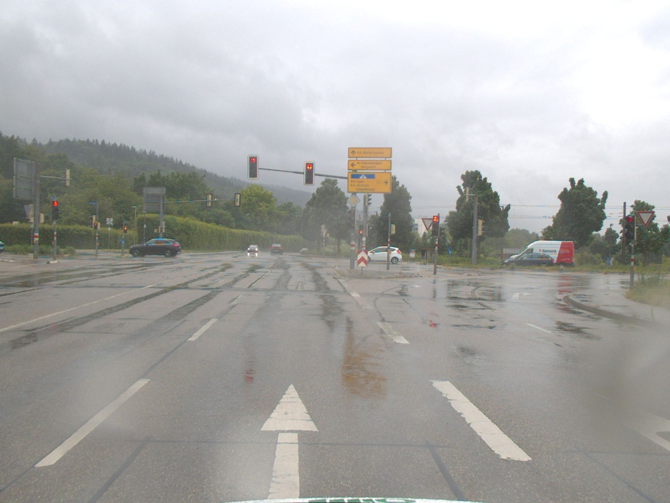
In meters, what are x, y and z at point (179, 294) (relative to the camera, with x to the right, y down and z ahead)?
(-4.34, 1.15, 18.85)

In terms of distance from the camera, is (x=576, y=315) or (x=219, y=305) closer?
(x=219, y=305)

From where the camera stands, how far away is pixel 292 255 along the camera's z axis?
4014 centimetres

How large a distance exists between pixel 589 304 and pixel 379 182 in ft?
67.4

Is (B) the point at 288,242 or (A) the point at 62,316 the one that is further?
(B) the point at 288,242

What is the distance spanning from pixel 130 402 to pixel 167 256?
2218 inches

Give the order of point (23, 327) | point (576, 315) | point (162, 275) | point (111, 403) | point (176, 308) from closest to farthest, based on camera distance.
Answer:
point (111, 403) → point (23, 327) → point (176, 308) → point (576, 315) → point (162, 275)

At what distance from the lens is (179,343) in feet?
33.0

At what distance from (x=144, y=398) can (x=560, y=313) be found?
560 inches

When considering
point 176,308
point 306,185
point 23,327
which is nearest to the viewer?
point 23,327

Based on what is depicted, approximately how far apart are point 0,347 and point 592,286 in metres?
27.1

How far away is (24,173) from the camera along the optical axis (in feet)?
141

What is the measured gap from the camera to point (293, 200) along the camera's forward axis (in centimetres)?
4015

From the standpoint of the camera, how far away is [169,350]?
947cm

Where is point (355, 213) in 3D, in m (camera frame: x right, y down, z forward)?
(1.02, -1.75, 33.05)

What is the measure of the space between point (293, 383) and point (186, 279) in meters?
19.0

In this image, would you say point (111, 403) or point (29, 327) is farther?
point (29, 327)

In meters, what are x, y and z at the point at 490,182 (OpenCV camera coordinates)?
(16.99, -7.12, 73.96)

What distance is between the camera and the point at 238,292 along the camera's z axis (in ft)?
67.5

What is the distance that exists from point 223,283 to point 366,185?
57.5 ft

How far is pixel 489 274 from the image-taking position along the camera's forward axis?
137 feet

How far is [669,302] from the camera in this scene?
19.4 meters

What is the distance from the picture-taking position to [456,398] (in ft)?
23.4
